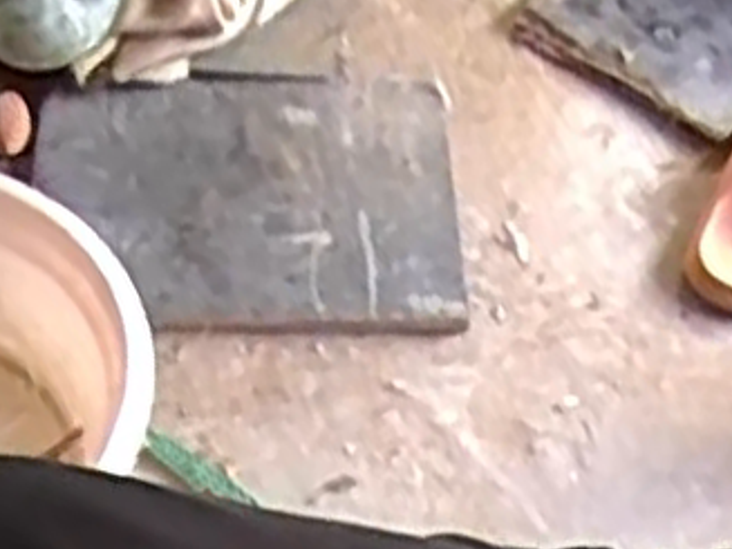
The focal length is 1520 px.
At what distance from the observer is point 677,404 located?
1.009 meters

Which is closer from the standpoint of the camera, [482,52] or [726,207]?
[726,207]

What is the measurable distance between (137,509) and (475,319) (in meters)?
0.657

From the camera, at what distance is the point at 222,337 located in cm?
100.1

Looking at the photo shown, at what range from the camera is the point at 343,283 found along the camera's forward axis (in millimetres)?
1037

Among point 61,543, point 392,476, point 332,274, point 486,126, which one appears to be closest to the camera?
point 61,543

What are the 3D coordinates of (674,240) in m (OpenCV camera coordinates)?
(0.217, -0.023, 1.106)

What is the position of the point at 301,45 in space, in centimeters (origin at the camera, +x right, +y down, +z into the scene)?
(-5.2, -17.7, 120.1)

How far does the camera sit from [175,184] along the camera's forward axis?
1.083 meters

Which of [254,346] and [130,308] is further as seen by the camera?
[254,346]

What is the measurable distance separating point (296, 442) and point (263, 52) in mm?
359

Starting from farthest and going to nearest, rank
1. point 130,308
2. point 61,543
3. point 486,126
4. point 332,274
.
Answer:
point 486,126 > point 332,274 > point 130,308 > point 61,543

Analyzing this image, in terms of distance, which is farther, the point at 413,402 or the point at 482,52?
the point at 482,52

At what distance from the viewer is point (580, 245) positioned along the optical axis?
109.8cm

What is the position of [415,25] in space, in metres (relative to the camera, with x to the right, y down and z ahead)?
(0.038, -0.198, 1.244)

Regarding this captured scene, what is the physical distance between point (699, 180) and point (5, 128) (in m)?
0.505

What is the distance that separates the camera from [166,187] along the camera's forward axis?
108.0 centimetres

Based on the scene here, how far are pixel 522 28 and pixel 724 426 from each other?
0.401 m

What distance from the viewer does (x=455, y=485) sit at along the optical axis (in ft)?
3.094

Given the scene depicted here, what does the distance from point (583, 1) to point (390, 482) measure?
0.503 metres

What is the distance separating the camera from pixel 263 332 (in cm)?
101.1

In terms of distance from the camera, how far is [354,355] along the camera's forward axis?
1.011 metres

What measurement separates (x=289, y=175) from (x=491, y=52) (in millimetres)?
227
